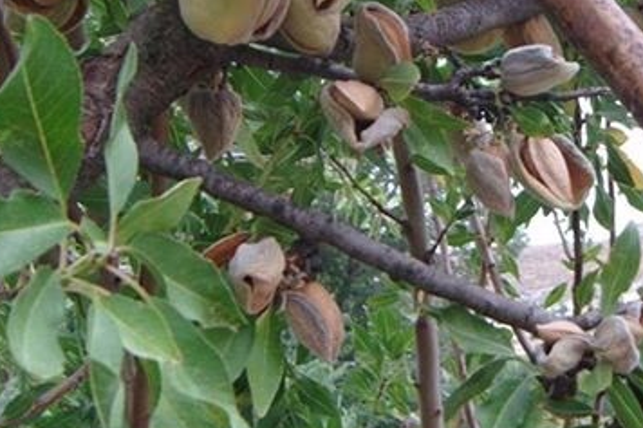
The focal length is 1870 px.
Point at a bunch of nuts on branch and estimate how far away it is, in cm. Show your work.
Position in the image: (280, 291)
Opposite edges: (221, 239), (342, 344)
Size in the image = √((342 - 221)² + (344 - 239)²) = 160 px
True size ≈ 7.6 cm
Distance = focal length × true size / size in the image = 1870 × 7.6 / 160 = 88.8 cm
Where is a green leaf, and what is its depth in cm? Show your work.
Position in the image: (40, 112)
Opposite edges: (38, 18), (44, 194)
Size in the image = √((44 - 38)² + (194 - 18)²) = 176 px
True size ≈ 6.5 cm
Distance = focal length × true size / size in the image = 1870 × 6.5 / 176 = 69.1 cm
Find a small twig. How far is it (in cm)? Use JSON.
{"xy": [428, 398], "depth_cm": 117.8}
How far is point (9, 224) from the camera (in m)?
0.69
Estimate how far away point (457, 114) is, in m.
0.94
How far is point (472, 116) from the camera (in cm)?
92.8
